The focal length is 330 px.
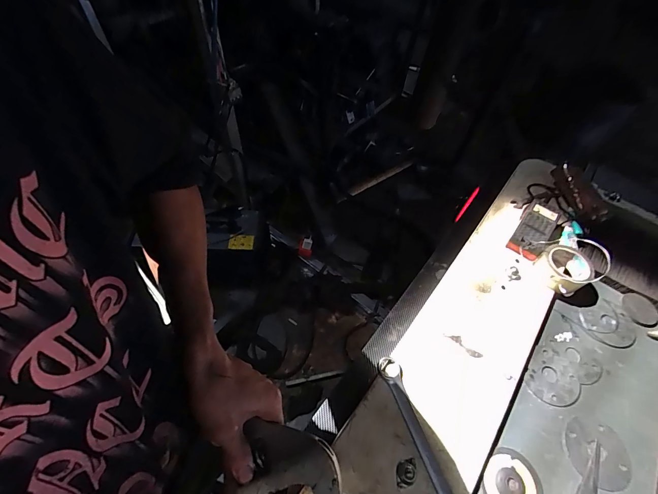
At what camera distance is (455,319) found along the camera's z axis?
0.660 meters

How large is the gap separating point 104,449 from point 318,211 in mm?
1460

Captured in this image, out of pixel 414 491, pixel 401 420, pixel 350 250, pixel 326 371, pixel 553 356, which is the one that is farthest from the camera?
pixel 350 250

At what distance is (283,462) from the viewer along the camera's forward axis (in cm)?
32.2

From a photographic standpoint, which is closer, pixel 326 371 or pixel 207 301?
pixel 207 301

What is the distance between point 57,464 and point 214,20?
1069 mm

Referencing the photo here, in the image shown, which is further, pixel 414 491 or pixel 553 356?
pixel 553 356

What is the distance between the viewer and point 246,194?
1545 mm

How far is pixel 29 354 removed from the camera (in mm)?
202

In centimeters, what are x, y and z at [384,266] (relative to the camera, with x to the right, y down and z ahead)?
(27.6, 9.8, 164.0)

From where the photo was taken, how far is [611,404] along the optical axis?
60.2 centimetres

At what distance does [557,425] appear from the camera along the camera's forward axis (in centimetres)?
58.1

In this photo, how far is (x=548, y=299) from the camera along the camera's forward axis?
70.6cm

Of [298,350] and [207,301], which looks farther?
[298,350]

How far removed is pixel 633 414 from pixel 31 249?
88.2cm

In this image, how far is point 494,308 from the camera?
68.3cm

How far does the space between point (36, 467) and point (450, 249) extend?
0.777 m

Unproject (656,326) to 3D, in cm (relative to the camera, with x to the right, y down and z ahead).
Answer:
(69.4, 16.8, 69.3)

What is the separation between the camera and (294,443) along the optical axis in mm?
332

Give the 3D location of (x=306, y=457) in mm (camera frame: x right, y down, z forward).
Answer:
(-22, 206, 321)

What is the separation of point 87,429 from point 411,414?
0.472 meters

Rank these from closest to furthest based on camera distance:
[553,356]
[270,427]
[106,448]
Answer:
1. [106,448]
2. [270,427]
3. [553,356]

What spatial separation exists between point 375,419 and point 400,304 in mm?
249
